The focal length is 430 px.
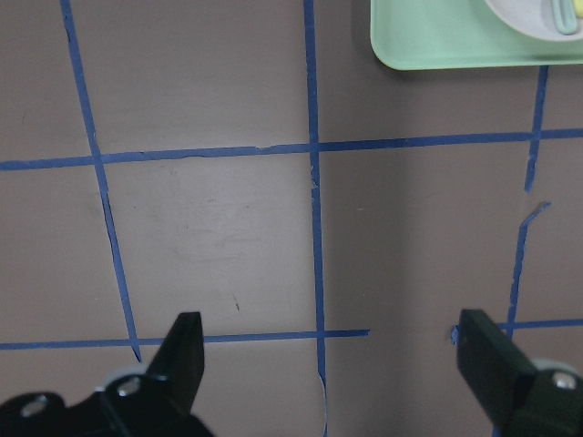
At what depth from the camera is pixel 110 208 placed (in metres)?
0.486

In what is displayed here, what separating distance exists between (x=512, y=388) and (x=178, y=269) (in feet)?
1.471

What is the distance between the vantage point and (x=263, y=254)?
504mm

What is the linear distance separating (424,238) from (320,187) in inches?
5.42

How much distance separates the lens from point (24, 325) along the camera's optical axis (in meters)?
0.536

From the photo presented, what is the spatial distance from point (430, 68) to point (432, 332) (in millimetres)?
319

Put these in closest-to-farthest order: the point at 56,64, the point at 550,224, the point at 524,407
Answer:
the point at 524,407, the point at 56,64, the point at 550,224

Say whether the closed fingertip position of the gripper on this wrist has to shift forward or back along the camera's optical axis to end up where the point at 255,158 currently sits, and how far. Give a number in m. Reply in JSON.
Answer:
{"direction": "forward", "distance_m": 0.308}

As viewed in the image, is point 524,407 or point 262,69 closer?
point 524,407

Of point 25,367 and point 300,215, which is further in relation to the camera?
point 25,367

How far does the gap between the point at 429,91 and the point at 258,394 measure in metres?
0.435

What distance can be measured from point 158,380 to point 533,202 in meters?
0.487

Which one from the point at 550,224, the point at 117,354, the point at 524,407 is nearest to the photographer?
the point at 524,407

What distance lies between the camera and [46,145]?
1.518ft

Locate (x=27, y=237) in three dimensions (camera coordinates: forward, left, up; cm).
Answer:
(49.7, 31.7, -2.4)

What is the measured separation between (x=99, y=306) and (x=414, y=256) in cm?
39.0

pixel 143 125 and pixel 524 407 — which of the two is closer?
pixel 524 407

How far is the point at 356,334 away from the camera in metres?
0.540

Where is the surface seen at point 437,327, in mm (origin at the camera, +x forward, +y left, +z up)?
(538, -175, -139)

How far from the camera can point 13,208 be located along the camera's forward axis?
486 millimetres

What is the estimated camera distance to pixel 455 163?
0.470 meters

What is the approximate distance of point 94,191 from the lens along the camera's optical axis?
479mm

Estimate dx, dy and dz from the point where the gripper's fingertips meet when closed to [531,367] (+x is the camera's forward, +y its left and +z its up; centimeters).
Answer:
(-5.1, -4.8, 0.0)

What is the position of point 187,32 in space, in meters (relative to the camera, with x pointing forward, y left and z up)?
(0.427, 0.112, 0.185)

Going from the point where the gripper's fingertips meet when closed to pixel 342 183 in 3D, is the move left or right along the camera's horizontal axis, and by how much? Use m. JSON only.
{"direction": "right", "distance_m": 0.037}

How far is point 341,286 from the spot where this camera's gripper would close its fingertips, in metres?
0.364

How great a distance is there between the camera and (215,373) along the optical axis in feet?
1.834
